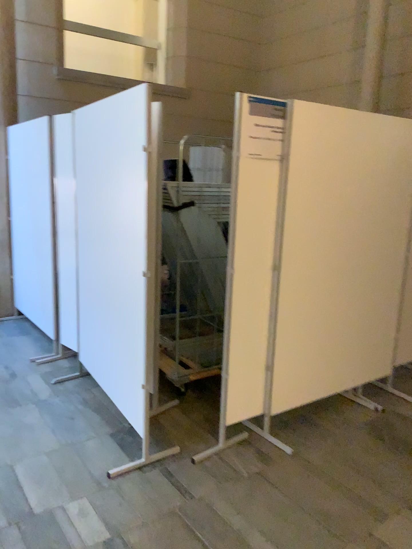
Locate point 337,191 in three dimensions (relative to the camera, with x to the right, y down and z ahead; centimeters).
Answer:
(79, -47, 274)

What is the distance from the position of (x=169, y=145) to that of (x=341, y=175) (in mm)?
1046

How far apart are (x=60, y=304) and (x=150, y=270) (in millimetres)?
1466

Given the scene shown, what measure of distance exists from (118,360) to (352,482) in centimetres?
143

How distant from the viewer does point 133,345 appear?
101 inches

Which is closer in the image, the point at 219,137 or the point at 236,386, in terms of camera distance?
the point at 236,386

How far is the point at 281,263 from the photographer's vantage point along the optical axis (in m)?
2.58

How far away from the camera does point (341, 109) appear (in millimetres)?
2658

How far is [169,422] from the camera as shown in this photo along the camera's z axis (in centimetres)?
284

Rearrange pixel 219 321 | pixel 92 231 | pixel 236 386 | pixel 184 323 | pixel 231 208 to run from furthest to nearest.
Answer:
pixel 184 323, pixel 219 321, pixel 92 231, pixel 236 386, pixel 231 208

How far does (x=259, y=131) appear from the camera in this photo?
2352 millimetres

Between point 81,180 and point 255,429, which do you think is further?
point 81,180

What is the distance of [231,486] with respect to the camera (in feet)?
7.48

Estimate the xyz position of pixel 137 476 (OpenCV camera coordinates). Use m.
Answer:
(-0.35, 1.06, 2.33)

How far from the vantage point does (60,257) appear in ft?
11.9

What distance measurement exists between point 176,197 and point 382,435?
6.38ft

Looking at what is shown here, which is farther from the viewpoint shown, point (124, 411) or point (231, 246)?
point (124, 411)

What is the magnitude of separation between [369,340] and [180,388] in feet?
4.51

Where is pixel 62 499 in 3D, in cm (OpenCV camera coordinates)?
(-67, 109, 215)

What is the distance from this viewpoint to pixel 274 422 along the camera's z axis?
290cm

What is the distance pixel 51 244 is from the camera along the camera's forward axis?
3.65 meters

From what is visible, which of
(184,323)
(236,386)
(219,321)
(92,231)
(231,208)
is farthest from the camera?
(184,323)

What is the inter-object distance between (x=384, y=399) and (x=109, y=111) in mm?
2647
